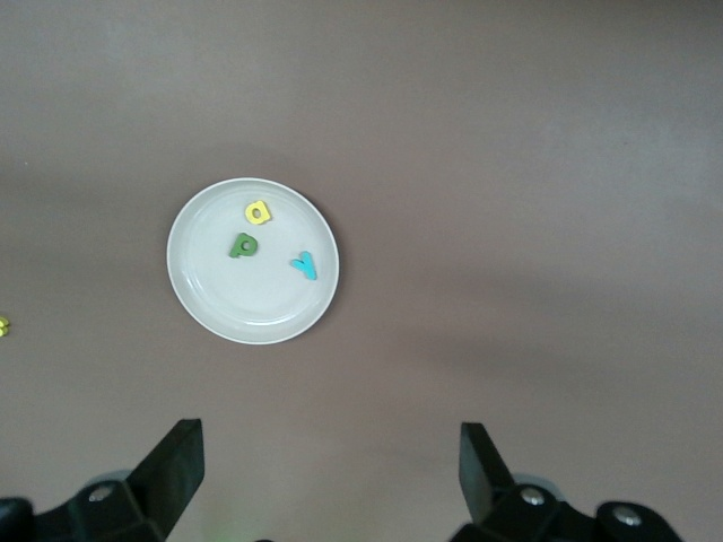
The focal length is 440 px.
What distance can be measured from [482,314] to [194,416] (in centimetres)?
40.3

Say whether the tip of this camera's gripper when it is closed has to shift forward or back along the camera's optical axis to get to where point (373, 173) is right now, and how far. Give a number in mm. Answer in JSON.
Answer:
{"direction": "forward", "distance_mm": 339}

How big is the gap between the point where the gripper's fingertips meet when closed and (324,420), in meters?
0.444

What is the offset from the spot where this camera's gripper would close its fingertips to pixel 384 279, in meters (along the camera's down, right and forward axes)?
(-0.052, 0.035, 0.370)

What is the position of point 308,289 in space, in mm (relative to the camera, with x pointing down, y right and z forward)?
(20, -67, 531)

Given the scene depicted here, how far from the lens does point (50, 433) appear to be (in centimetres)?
59.2

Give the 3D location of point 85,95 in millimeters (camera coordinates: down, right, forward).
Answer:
(-198, -311, 482)

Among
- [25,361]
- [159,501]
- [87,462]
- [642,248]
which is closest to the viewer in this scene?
[159,501]

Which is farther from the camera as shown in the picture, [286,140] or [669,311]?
[669,311]

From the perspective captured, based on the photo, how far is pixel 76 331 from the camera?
21.83 inches

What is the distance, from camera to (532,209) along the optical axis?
51.2 centimetres

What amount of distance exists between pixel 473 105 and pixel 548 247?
189 millimetres

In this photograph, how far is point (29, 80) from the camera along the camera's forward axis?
0.479m

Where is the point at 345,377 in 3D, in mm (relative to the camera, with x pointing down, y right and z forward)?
(136, -25, 568)

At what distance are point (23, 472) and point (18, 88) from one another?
51.0 cm

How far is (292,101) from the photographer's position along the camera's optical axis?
0.483 meters

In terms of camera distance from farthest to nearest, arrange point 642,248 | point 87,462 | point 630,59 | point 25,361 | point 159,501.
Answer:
point 87,462
point 25,361
point 642,248
point 630,59
point 159,501

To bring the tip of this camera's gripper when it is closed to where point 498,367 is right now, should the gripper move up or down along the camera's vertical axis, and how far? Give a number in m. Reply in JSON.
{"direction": "down", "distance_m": 0.062}

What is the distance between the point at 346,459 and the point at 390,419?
86 millimetres

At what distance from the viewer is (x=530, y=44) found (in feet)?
1.536

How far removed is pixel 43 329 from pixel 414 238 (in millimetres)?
484

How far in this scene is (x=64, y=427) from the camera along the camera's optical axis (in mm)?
590

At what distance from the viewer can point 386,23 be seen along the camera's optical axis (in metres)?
0.463

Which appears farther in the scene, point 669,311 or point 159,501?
point 669,311

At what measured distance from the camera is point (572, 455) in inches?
23.34

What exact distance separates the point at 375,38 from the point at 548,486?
0.618m

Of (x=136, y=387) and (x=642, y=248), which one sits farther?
(x=136, y=387)
